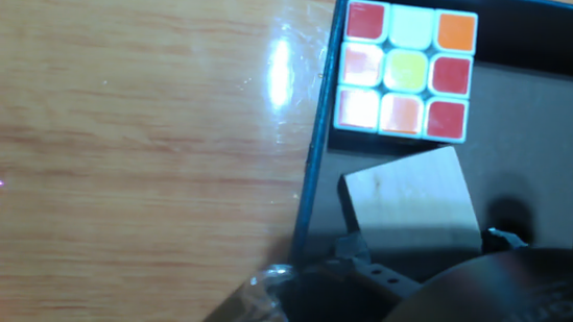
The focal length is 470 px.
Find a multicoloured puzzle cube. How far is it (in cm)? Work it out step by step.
Position in the image: (408, 70)
Edges: (339, 63), (471, 78)
Size in pixels = sqrt((471 - 339)**2 + (78 - 63)**2) = 133 px
Physical size ~ 5.6 cm
Distance from the camera = focal length * physical size / size in pixels = 470 * 5.6 / 133 = 19.8 cm
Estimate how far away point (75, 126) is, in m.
0.245
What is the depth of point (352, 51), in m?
0.198
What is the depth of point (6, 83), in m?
0.244
